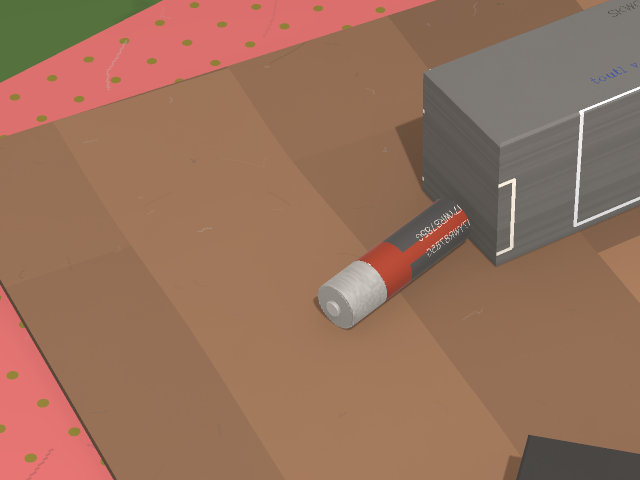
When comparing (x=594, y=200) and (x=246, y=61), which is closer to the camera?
(x=594, y=200)

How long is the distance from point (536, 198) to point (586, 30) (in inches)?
2.13

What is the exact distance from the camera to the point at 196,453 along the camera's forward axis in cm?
64.0

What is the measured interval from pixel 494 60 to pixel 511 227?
1.90 inches

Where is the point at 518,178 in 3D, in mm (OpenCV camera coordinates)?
(56, -17, 673)

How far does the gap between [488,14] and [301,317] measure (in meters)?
0.15

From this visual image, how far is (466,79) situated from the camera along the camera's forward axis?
683mm

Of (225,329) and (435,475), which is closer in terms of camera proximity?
(435,475)

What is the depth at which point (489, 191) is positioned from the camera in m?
0.68

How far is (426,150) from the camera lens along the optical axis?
0.70m

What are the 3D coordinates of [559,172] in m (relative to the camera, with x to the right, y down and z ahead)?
(0.068, -0.019, 0.681)

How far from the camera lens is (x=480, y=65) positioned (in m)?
0.69

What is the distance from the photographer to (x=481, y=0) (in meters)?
0.79

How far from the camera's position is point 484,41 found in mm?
771

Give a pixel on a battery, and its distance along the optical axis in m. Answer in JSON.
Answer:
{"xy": [393, 263], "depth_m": 0.675}

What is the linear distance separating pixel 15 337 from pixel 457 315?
0.12 m

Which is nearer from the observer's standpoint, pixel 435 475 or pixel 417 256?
pixel 435 475

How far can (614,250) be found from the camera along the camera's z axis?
2.283 feet
